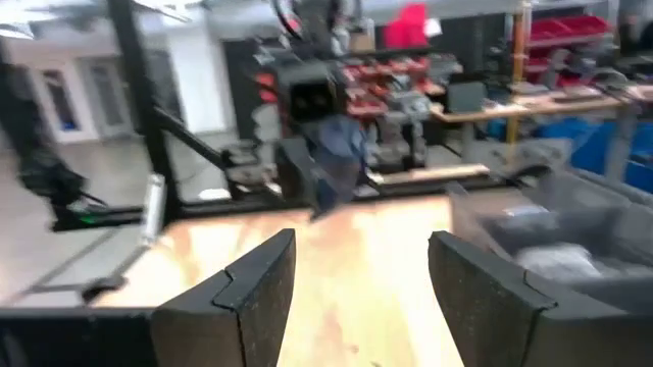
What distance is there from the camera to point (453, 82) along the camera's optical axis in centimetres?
205.1

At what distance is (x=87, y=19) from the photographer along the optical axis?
399.9 cm

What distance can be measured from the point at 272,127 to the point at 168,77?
2683 mm

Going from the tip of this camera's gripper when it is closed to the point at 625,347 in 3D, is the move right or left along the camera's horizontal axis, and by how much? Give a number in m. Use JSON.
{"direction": "right", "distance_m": 0.026}

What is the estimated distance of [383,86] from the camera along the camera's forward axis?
216.6cm

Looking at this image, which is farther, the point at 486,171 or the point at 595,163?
the point at 595,163

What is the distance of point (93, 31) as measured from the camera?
4.053 m

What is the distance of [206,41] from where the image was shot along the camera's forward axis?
428.9 cm

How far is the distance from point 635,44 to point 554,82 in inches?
24.84

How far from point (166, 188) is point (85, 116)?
4691 mm

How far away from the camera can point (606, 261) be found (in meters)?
0.400

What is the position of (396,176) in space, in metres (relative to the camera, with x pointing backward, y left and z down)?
(-0.776, -0.162, -0.020)

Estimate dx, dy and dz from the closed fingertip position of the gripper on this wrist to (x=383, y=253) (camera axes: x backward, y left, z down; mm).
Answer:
(-393, -74, 85)

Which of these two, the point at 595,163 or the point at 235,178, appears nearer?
the point at 235,178

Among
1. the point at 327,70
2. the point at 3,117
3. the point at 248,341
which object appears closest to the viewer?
the point at 248,341

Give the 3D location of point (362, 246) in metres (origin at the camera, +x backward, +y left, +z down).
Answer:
(-0.528, -0.056, 0.097)

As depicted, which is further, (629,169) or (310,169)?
(629,169)

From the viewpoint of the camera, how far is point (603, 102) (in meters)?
2.112

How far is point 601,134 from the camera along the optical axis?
2.616 meters

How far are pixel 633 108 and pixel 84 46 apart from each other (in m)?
5.616

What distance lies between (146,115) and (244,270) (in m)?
0.665

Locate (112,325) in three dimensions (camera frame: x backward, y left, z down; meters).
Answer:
(-0.034, 0.022, 0.015)

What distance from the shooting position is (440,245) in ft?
0.300

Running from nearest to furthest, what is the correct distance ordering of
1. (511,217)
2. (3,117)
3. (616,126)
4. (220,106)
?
(511,217) → (3,117) → (616,126) → (220,106)

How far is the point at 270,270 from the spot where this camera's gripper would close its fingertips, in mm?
41

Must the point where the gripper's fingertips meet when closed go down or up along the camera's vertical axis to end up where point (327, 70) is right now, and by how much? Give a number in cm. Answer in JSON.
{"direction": "up", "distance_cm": 12.4}

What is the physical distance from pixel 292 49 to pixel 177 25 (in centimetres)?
474.5
